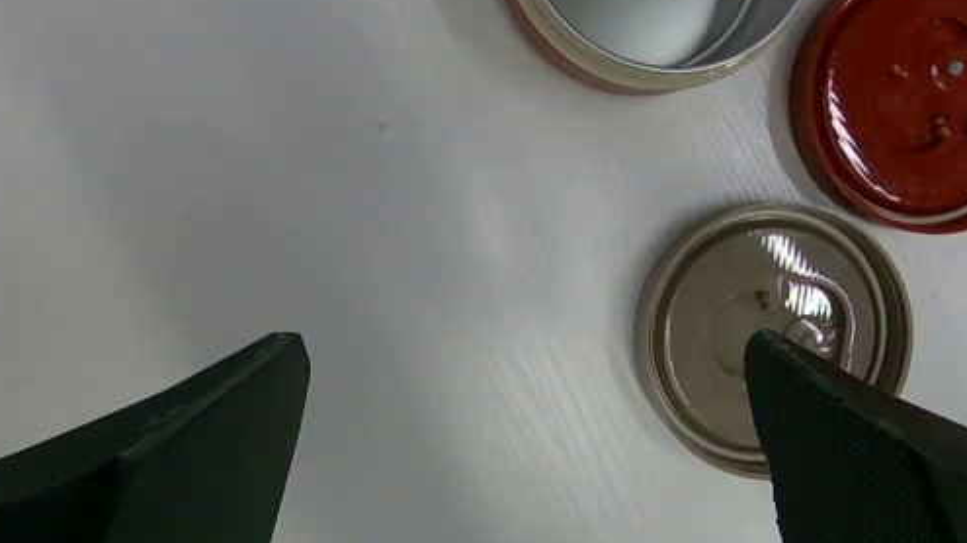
Input: Which side of the red lid do I put my fingers on to slide it closer to the gripper, right or left, in the camera view?
[A] right
[B] left
Output: A
Input: Would the tin at (798, 272) have to move rightward in the picture to reach its centre?
[A] no
[B] yes
Output: A
Input: Would you agree or disagree with calling it a mistake to say the red lid is left of the gripper from the camera's view?
[A] disagree
[B] agree
Output: B
